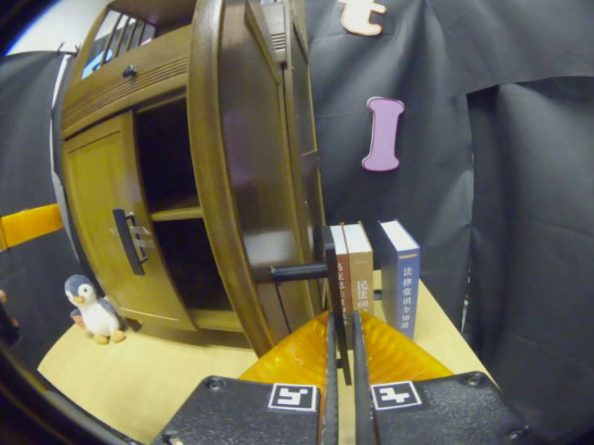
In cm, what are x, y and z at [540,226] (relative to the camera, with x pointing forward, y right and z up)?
(41.6, 58.8, -2.0)

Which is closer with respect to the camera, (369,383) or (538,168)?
(369,383)

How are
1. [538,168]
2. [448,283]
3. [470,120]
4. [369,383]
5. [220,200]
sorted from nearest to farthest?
[369,383], [220,200], [538,168], [470,120], [448,283]

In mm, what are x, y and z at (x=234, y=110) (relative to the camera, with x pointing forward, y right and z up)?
(116, -34, 63)

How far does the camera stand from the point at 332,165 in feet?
2.61

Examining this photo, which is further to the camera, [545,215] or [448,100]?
[448,100]

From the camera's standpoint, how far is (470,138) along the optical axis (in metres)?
0.69

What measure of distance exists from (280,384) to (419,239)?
0.90 metres

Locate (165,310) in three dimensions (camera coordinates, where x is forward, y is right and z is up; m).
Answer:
(0.433, -0.265, -0.195)

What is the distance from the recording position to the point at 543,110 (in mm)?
317

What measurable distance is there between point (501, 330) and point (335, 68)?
1133 millimetres

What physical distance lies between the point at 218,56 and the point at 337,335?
16.5cm

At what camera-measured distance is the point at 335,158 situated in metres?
0.79

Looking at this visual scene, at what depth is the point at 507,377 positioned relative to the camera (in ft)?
1.59

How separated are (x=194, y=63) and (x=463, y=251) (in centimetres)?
100.7

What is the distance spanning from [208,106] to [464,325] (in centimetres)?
114.5

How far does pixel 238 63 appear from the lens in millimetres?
116

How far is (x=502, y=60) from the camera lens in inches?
14.20

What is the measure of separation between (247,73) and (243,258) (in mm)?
124

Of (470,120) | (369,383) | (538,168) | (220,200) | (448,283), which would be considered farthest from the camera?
(448,283)

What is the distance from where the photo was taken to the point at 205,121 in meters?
0.10

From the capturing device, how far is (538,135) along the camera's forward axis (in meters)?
0.36

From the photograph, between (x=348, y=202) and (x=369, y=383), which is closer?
(x=369, y=383)
